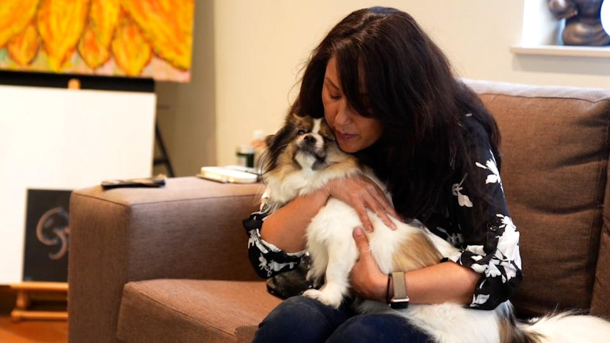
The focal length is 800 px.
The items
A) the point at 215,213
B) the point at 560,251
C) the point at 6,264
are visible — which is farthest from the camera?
the point at 6,264

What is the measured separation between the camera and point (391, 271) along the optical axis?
1646 millimetres

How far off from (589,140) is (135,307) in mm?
1195

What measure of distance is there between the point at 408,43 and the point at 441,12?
1.14 meters

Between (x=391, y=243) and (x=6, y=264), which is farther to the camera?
(x=6, y=264)

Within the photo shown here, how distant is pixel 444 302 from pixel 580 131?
1.97 ft

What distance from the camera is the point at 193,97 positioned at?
369 cm

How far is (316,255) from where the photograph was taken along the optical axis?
1757 millimetres

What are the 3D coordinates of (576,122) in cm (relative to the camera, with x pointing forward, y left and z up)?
(190, -64, 12)

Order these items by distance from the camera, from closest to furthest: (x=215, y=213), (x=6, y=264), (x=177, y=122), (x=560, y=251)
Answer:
1. (x=560, y=251)
2. (x=215, y=213)
3. (x=6, y=264)
4. (x=177, y=122)

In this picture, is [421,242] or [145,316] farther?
[145,316]

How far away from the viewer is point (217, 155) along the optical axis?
3641 millimetres

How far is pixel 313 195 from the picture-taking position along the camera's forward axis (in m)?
1.78

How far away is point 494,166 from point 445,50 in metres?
1.11

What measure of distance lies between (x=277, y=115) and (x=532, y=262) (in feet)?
5.29

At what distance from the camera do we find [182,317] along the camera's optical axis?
190cm

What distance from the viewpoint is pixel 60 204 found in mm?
3166

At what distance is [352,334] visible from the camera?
4.78ft

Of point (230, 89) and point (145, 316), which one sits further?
point (230, 89)

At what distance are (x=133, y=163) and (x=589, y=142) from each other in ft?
6.30

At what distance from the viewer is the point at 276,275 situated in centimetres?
205

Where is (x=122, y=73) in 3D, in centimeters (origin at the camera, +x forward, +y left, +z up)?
(327, 74, 40)

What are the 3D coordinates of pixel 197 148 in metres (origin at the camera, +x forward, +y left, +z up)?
(3.73, 0.50, 0.11)
